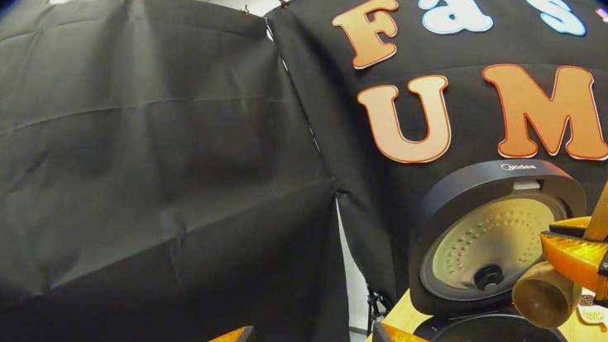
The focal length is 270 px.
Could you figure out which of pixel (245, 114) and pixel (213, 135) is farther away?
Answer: Pixel (245, 114)
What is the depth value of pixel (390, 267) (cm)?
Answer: 108.3 cm
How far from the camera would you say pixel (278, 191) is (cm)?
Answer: 86.4 cm
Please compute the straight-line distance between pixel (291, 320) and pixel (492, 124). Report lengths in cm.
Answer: 107.7 cm
